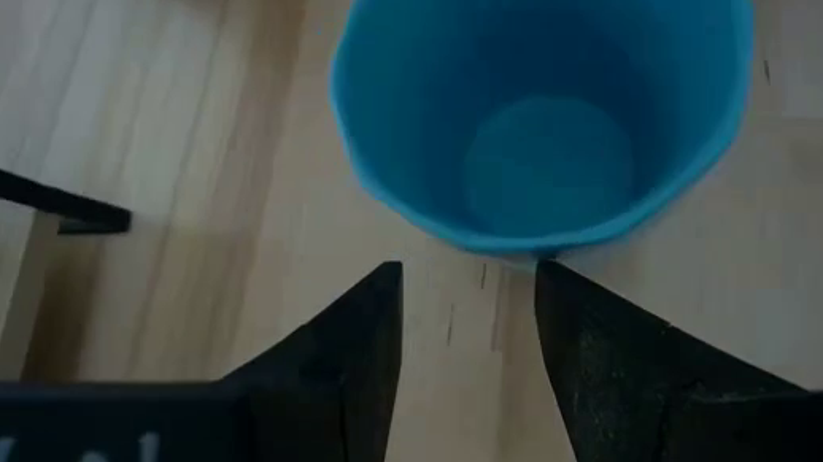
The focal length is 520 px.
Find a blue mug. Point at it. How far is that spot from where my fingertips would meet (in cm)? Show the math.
Where the fingertips would meet: at (477, 288), depth ≈ 11.0 cm
Blue mug: at (540, 77), depth ≈ 18.2 cm
Ahead = object depth - fingertip depth = 18.2 - 11.0 = 7.2 cm
Right of the fingertips ≈ 2.9 cm
Down from the fingertips ≈ -6.2 cm
Total distance = √(ahead² + right² + down²) = √(7.2² + 2.9² + (-6.2)²) = 9.9 cm
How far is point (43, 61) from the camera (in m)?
0.30
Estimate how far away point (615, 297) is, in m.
0.09
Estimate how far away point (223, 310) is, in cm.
22.3
